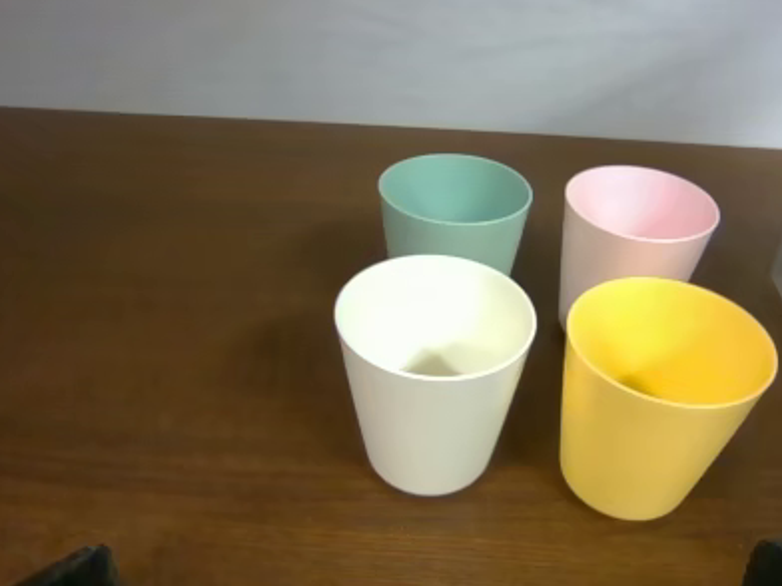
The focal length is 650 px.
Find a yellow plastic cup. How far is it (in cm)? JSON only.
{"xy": [671, 353], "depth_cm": 28.7}
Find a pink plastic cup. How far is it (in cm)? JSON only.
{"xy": [641, 216], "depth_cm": 36.0}
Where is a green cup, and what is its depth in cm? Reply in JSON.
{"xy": [453, 196], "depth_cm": 36.6}
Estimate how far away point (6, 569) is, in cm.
25.4
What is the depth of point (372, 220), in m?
0.47
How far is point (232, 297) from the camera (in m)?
0.40
